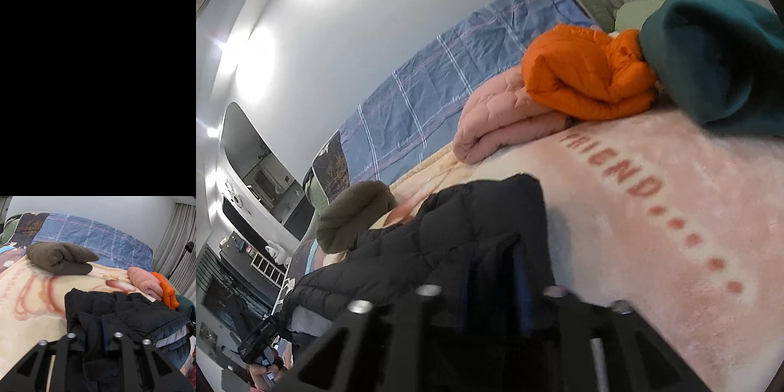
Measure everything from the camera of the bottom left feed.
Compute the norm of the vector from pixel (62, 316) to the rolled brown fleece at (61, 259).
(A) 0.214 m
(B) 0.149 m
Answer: A
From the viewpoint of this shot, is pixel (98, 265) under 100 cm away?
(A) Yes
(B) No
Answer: A
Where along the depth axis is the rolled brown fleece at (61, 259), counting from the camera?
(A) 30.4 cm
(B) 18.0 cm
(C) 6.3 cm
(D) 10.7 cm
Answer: A
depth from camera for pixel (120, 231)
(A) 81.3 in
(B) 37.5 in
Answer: B
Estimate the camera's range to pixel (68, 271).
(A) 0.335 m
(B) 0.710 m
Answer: A
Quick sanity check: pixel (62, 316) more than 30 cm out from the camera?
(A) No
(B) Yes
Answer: A
